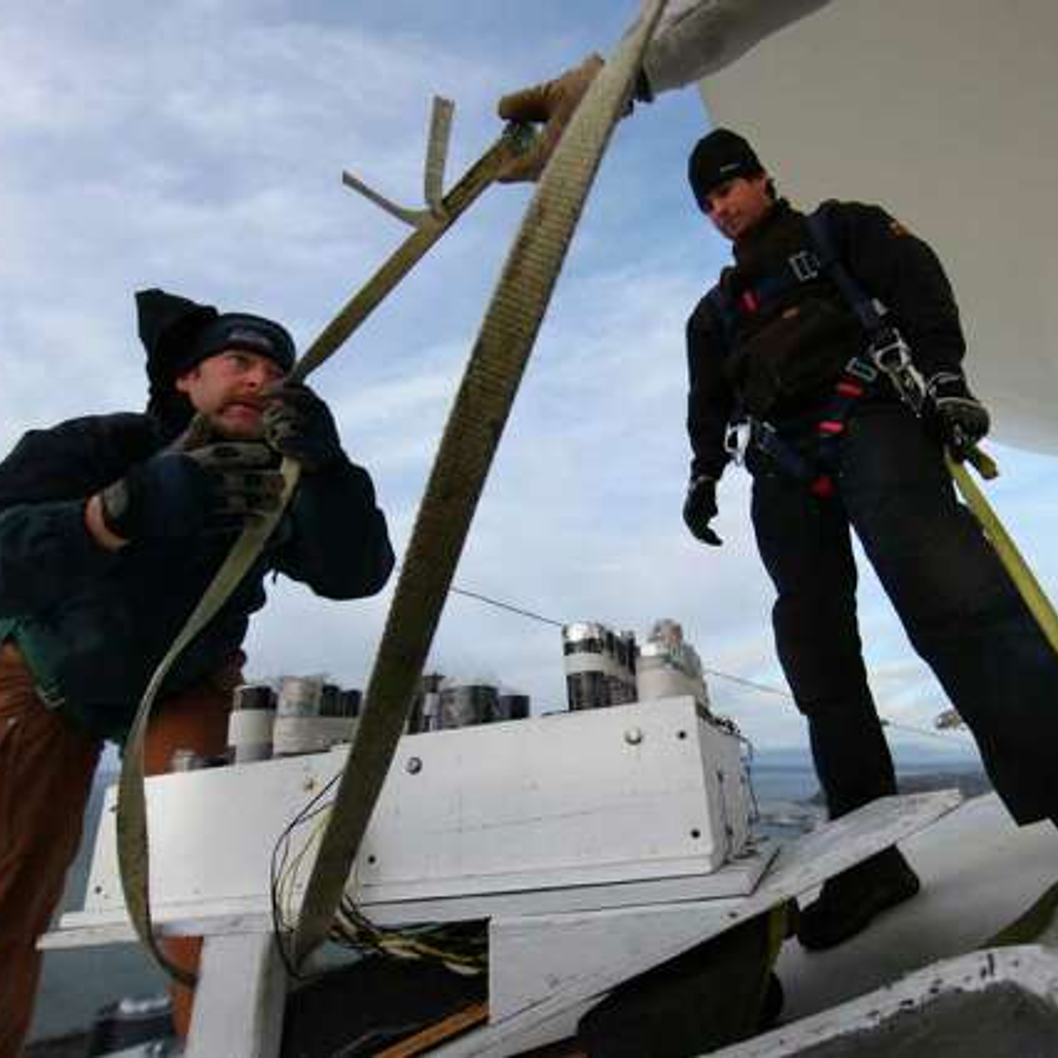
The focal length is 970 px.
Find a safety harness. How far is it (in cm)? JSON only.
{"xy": [850, 376], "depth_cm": 194.4}
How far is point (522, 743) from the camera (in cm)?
157.7
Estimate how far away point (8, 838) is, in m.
2.106
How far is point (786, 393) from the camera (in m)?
2.003
